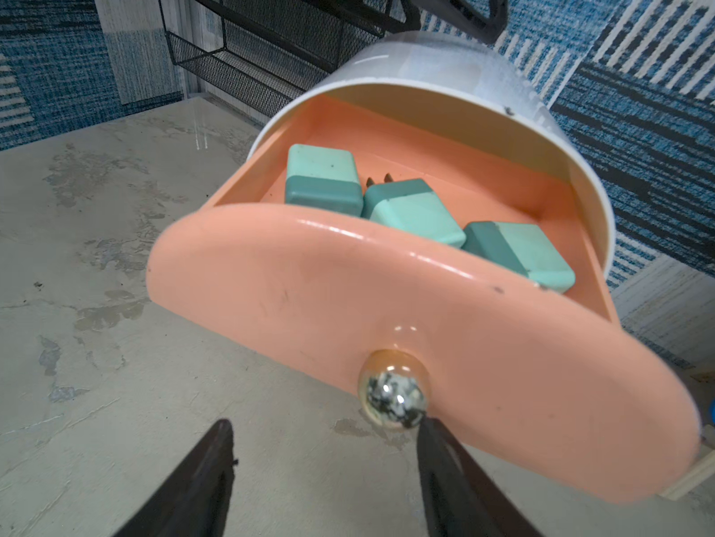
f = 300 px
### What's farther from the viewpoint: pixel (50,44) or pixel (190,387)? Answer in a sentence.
Pixel (50,44) sits farther back.

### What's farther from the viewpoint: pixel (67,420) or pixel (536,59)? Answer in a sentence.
Pixel (536,59) sits farther back.

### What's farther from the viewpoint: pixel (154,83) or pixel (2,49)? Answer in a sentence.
Pixel (154,83) sits farther back.

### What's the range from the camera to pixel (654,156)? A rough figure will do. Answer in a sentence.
It's roughly 389 millimeters from the lens.

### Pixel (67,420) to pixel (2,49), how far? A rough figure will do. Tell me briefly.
Roughly 500 millimeters in a straight line.

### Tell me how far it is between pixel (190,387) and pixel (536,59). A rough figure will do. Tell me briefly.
Around 517 millimeters, point to point.

